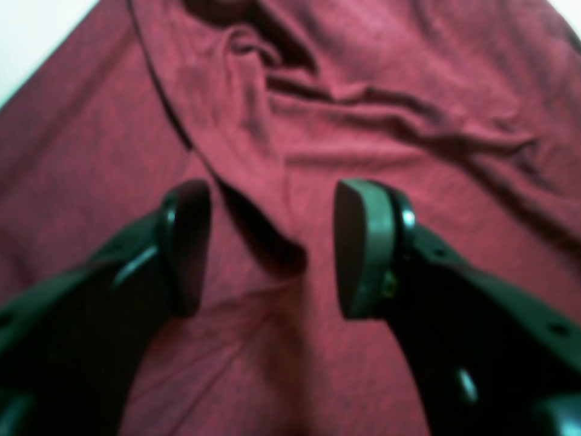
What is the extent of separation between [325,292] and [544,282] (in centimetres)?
14.6

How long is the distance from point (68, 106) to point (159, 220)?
8.3cm

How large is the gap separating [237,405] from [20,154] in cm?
12.5

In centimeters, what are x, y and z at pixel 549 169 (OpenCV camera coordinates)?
(16.8, -3.1, 21.9)

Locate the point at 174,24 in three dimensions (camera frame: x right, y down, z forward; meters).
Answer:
(-0.054, -0.090, 0.151)

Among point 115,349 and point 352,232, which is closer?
point 115,349

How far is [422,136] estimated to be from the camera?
0.606 ft

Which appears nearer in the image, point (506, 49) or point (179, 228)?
point (179, 228)

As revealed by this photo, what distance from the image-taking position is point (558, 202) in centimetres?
21.0

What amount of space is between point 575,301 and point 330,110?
0.190 m

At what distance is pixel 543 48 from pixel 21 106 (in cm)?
31.6

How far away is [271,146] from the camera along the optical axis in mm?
153

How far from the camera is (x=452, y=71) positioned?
0.203m

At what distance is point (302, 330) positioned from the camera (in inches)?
5.41

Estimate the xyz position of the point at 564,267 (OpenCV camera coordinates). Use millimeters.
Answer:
(168, 30, 206)

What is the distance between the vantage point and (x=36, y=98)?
12.4 centimetres

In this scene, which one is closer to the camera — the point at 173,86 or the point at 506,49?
the point at 173,86

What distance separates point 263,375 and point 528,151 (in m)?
0.209

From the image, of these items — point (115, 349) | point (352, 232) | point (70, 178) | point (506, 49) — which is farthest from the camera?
point (506, 49)

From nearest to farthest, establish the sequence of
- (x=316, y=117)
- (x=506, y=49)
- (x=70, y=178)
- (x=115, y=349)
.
(x=115, y=349)
(x=70, y=178)
(x=316, y=117)
(x=506, y=49)

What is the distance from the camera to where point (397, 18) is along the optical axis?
200 millimetres

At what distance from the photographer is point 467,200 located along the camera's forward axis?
19.2 centimetres

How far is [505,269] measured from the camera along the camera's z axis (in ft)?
0.634
